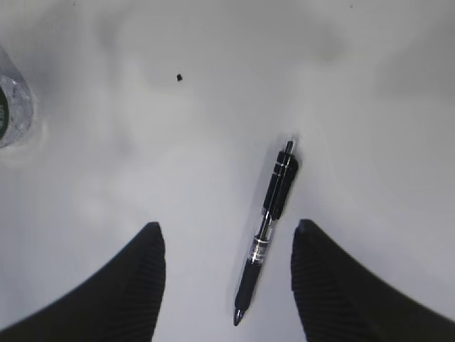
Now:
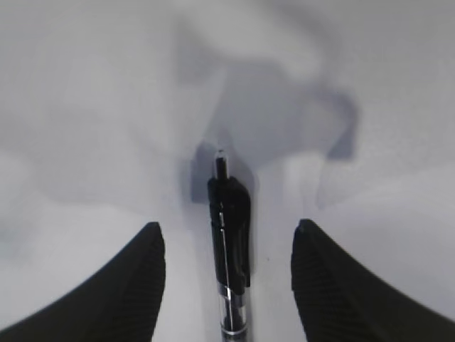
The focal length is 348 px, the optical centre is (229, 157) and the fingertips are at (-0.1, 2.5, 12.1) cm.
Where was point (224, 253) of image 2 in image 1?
[273, 191]
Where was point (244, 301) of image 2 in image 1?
[273, 226]
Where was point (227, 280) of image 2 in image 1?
[269, 207]
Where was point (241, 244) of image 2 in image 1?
[283, 191]
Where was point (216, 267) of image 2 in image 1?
[265, 198]
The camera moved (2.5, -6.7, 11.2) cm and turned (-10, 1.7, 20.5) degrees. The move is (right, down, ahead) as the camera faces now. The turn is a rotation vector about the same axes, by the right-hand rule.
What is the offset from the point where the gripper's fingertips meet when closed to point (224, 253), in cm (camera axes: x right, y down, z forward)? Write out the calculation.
In image 1: (273, 191)
Lens distortion: small
Corrected for the turn = (273, 191) rotated by (10, -1.7, -20.5) degrees = (261, 116)
Disparity in y = 116 - 253 = -137 px
Pixels from centre = 116 - 157 = -41 px
Depth = (focal length × move down - pixels from centre × move ahead) / disparity = (348 × (-6.7) - (-41) × 11.2) / (-137) = (-2331.6 - (-459.2)) / (-137) = -1872.4 / (-137) = 13.7 cm
Right of the camera = (x - centre x) × depth / focal length = (224 - 229) × 13.7 / 348 = -0.2 cm
Down from the camera = (y - centre y) × depth / focal length = (253 - 157) × 13.7 / 348 = 3.8 cm
From the fingertips = (right, down, depth) - fingertips = (-0.2, 3.8, 13.7) - (-0.1, 2.5, 12.1) = (-0.1, 1.3, 1.6) cm
Would closing now pinch that exact spot? maybe
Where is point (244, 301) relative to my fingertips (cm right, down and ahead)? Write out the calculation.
In image 1: (273, 226)
Lens distortion: small
Corrected for the turn = (273, 226) rotated by (10, -1.7, -20.5) degrees = (272, 148)
Disparity in y = 148 - 301 = -153 px
Pixels from centre = 148 - 157 = -9 px
Depth = (focal length × move down - pixels from centre × move ahead) / disparity = (348 × (-6.7) - (-9) × 11.2) / (-153) = (-2331.6 - (-100.8)) / (-153) = -2230.8 / (-153) = 14.6 cm
Right of the camera = (x - centre x) × depth / focal length = (244 - 229) × 14.6 / 348 = 0.6 cm
Down from the camera = (y - centre y) × depth / focal length = (301 - 157) × 14.6 / 348 = 6.0 cm
From the fingertips = (right, down, depth) - fingertips = (0.6, 6.0, 14.6) - (-0.1, 2.5, 12.1) = (0.7, 3.5, 2.5) cm
Would closing now pinch that exact spot? no
